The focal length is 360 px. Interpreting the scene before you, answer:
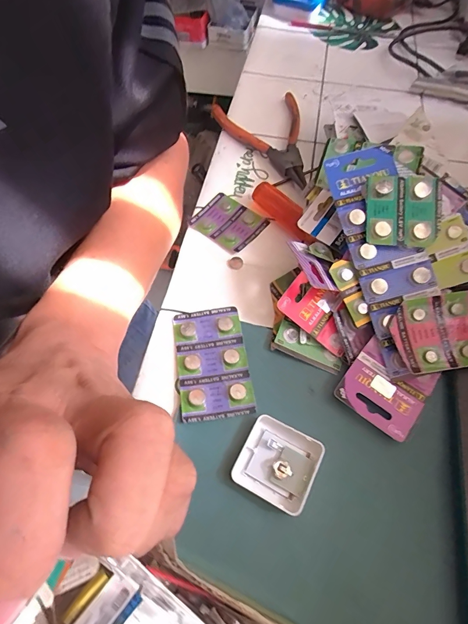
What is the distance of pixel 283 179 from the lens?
0.352 meters

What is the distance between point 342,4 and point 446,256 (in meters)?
0.503

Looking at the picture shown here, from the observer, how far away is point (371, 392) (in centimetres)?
24.0

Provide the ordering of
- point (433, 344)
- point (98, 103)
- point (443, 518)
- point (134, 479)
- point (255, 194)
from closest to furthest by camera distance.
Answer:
point (134, 479) → point (98, 103) → point (443, 518) → point (433, 344) → point (255, 194)

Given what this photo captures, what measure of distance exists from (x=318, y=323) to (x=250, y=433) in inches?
3.61

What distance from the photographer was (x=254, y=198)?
32.8 cm

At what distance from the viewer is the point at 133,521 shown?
0.290 ft

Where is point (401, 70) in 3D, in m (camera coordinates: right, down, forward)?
(0.208, -0.300, 0.443)

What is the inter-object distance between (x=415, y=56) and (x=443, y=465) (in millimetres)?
500

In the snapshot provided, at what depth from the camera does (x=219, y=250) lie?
311mm

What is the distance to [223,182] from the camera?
1.155ft

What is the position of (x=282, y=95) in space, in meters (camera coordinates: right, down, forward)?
(0.057, -0.252, 0.417)

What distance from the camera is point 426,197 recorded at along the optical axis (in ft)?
0.812

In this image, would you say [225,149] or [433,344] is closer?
[433,344]

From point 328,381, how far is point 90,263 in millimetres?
178

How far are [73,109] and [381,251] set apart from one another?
205 mm

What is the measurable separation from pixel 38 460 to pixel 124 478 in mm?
20

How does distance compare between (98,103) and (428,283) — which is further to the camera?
(428,283)

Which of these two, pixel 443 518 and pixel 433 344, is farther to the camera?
pixel 433 344

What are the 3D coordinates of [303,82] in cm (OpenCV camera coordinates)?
(8.4, -27.6, 42.9)

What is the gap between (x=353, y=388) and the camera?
0.790ft

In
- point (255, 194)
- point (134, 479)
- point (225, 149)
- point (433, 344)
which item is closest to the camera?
point (134, 479)

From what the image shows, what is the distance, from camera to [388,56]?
0.459 meters
